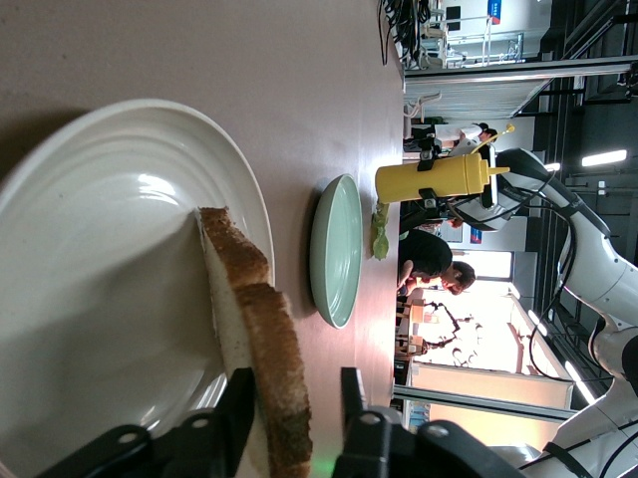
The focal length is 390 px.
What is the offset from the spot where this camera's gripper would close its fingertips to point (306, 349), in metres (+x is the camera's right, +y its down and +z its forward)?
(-0.008, 0.061, 0.285)

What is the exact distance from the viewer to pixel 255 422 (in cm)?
14.8

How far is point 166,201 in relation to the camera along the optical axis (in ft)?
0.642

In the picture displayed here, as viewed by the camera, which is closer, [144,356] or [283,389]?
[283,389]

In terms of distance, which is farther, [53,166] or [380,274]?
[380,274]

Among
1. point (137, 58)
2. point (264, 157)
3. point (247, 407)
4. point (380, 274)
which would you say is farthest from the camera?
point (380, 274)

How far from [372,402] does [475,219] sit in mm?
587

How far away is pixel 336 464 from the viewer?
0.292 ft

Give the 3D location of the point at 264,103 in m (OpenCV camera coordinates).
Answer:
(-0.047, -0.115, 0.316)

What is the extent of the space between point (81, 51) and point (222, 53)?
0.114 meters

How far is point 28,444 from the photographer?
0.127m

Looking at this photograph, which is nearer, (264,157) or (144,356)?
(144,356)

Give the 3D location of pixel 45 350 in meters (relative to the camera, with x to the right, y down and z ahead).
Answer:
(-0.094, 0.037, 0.131)

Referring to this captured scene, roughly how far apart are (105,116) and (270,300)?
0.286ft

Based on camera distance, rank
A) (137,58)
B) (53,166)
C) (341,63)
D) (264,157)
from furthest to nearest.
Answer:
(341,63), (264,157), (137,58), (53,166)

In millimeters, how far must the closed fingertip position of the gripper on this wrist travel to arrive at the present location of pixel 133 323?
80

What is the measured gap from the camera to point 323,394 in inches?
20.97

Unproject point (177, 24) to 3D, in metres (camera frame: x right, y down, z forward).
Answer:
(-0.078, -0.119, 0.208)

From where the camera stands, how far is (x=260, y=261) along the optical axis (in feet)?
0.568

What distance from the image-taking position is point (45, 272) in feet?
0.426

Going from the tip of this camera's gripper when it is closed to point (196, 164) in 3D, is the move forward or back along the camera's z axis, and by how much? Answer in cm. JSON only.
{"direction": "forward", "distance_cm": 5.0}

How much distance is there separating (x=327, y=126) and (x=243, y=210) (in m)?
0.274

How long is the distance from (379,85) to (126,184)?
820 mm

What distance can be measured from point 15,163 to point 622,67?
4.925ft

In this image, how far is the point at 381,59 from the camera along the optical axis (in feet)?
2.951

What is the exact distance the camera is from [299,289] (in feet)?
1.369

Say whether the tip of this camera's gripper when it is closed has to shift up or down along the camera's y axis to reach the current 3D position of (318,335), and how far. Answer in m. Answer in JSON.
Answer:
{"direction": "down", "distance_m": 0.055}
